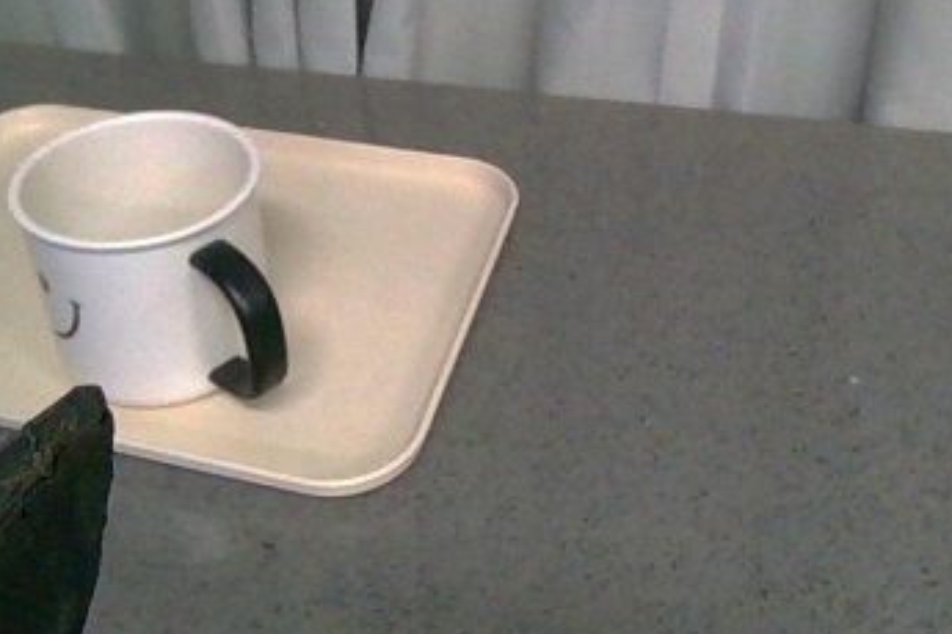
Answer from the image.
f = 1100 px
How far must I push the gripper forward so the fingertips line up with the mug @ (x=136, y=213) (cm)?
approximately 33.2 centimetres

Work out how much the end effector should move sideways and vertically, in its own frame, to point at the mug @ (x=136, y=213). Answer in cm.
left: 15.9 centimetres, down: 18.4 centimetres

